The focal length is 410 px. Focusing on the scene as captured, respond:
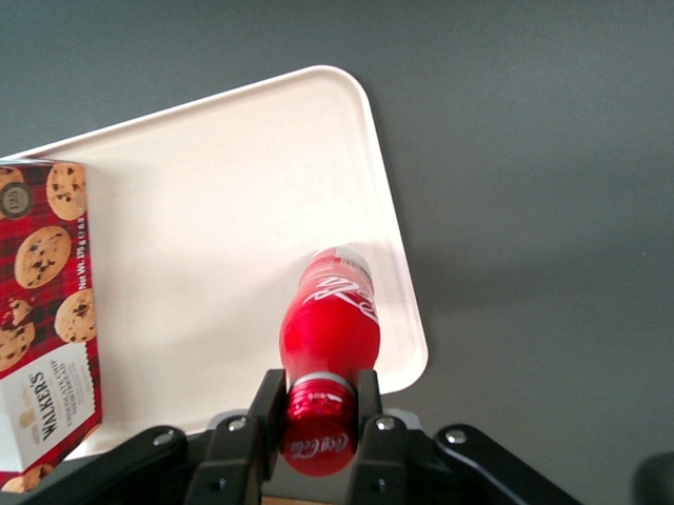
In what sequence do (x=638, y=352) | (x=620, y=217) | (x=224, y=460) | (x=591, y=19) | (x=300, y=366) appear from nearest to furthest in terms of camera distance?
(x=224, y=460), (x=300, y=366), (x=591, y=19), (x=620, y=217), (x=638, y=352)

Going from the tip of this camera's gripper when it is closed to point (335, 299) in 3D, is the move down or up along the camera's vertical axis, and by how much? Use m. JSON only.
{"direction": "up", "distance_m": 0.031}

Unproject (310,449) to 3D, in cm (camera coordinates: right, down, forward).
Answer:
(-1.1, 6.6, 13.5)

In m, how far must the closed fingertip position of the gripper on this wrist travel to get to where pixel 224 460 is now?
0.063

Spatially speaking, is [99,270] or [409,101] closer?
[409,101]

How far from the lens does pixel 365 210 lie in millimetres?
327

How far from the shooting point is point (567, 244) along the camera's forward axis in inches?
12.99

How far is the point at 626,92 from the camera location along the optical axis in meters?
0.304

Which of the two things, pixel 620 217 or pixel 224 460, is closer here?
pixel 224 460

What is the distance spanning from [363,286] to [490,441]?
137 millimetres

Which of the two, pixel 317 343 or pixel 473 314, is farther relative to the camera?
pixel 473 314

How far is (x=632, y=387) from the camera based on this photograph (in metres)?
0.355

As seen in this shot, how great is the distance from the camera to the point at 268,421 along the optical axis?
0.121m

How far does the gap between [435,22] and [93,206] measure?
0.307 meters

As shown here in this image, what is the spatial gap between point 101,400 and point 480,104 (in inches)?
16.25

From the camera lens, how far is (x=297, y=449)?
13.4cm

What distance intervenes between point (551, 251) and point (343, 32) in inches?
9.40

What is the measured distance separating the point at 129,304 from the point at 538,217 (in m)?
0.351

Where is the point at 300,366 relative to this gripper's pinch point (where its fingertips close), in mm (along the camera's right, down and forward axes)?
(-7, -7, 10)

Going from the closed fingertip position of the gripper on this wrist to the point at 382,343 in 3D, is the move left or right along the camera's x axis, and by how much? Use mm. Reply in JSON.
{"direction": "right", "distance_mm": 45}

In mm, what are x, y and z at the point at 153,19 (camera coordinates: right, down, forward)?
(-142, -177, 303)

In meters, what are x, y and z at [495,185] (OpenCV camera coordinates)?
(0.122, -0.054, 0.321)

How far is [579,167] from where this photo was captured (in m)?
0.317

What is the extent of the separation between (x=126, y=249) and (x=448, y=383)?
11.80 inches

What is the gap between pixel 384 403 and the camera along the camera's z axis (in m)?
0.363

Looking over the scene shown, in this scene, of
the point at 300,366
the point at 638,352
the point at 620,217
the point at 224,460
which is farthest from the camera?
the point at 638,352

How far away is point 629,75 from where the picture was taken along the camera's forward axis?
0.302 m
